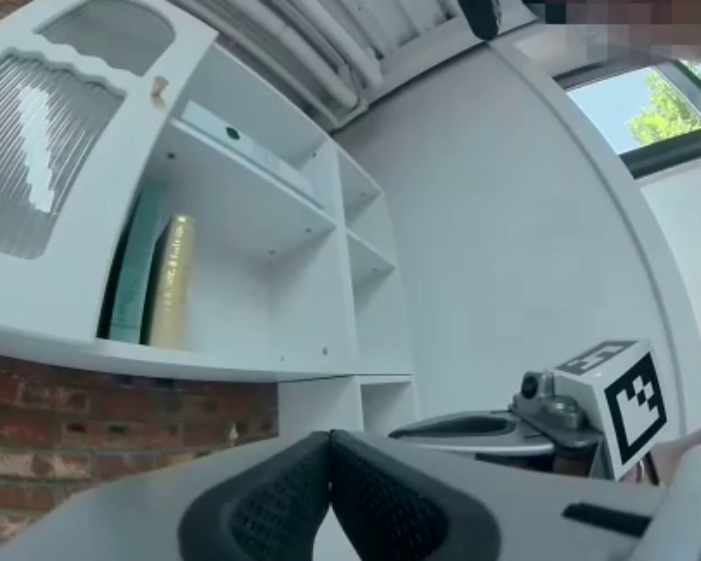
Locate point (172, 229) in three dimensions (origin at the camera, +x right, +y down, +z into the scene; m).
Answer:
(-0.272, -0.084, 0.350)

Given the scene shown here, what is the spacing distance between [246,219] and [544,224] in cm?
88.4

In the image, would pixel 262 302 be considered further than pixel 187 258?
Yes

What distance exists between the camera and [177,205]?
0.440 meters

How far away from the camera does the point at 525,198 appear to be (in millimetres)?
814

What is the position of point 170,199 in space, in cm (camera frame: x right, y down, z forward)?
(-33.6, -15.9, 42.3)

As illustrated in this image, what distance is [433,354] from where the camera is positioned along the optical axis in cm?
83.0

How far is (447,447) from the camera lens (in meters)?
0.143

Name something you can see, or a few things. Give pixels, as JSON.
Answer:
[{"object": "door", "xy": [11, 160]}]

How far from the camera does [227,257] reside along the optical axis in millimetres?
593

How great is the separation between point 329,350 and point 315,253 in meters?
0.228

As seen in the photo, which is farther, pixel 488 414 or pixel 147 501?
pixel 488 414

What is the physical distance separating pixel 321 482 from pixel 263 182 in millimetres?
460

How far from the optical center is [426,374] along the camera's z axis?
81.8 cm

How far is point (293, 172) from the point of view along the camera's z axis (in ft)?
1.651

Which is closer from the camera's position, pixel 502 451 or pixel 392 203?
pixel 502 451

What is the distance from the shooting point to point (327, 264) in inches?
22.68

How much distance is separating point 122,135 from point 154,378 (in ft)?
1.524
